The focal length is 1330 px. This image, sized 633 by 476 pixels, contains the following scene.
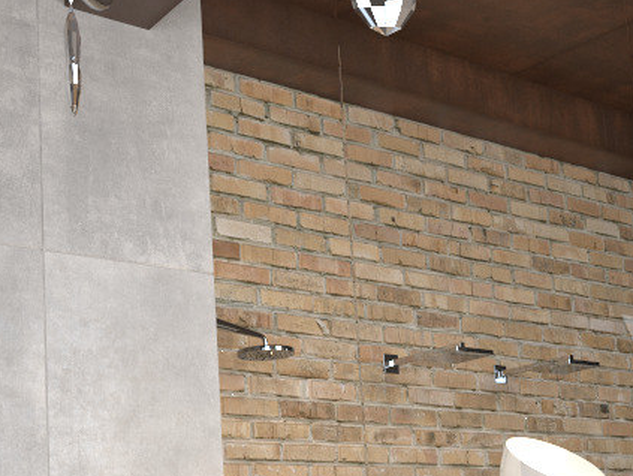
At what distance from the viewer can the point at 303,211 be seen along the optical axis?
499cm

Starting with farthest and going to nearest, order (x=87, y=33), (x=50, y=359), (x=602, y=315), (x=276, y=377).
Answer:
(x=276, y=377), (x=602, y=315), (x=87, y=33), (x=50, y=359)

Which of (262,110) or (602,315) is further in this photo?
(262,110)

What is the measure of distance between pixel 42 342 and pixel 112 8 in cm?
104

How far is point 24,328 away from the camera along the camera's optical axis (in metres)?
3.63

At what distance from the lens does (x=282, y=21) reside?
4.87 meters

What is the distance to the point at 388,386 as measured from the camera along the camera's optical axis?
358cm

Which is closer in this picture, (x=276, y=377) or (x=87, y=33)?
(x=87, y=33)

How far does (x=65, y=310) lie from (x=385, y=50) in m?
1.18

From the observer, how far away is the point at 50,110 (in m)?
3.87

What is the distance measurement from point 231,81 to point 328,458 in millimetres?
1413

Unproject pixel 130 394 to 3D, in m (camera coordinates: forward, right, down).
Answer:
(3.79, -0.53, 0.45)

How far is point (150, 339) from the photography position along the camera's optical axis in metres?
3.89

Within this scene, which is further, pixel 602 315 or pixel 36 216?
pixel 602 315

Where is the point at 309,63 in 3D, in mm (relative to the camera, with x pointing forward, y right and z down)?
(4901, -24, -629)

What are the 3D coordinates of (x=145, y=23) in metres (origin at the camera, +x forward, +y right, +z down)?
(4.14, -0.51, -0.65)

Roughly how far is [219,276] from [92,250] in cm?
87

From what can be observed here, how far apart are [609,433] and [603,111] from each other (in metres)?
1.13

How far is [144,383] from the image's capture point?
383 cm

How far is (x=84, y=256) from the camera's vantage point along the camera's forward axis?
3.81m

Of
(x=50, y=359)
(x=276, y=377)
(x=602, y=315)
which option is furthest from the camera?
(x=276, y=377)

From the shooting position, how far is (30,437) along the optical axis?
3559mm

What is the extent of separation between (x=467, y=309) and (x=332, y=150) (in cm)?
146
